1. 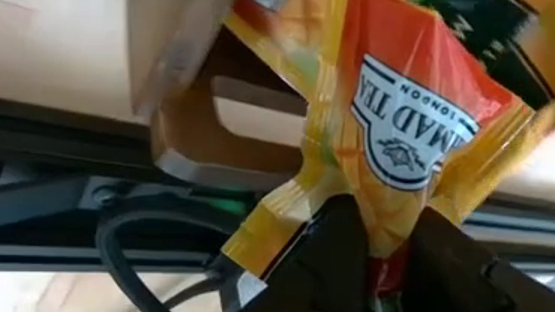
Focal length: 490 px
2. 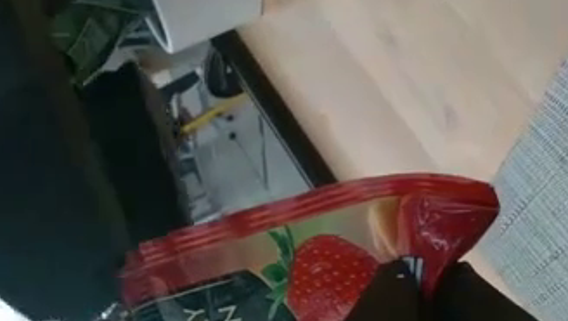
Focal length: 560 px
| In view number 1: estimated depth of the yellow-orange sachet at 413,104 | 3.4 in. |
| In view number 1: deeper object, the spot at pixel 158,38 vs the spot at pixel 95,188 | The spot at pixel 95,188. |
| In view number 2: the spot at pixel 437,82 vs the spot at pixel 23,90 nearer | The spot at pixel 23,90. |
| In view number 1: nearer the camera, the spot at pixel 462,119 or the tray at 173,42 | The spot at pixel 462,119. |
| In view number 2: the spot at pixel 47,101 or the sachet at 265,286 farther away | The sachet at 265,286. |
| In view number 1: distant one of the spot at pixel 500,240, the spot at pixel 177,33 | The spot at pixel 500,240. |
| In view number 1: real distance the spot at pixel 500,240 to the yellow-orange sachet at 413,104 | 12.9 in. |
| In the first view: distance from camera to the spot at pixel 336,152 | 3.8 in. |
